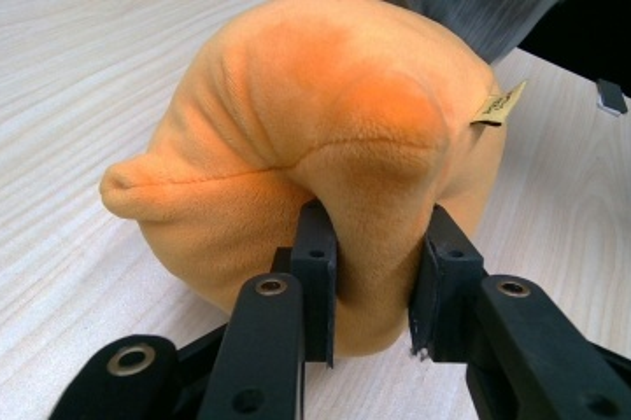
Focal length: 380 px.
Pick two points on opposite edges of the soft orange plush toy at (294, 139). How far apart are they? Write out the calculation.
Real size ≈ 7.1 cm
Edges: (192, 63), (422, 236)
Size in the image = sqrt((422 - 192)^2 + (236 - 63)^2) = 288 px
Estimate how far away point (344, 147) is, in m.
0.076
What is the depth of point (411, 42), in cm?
8.7
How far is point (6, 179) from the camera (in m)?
0.178
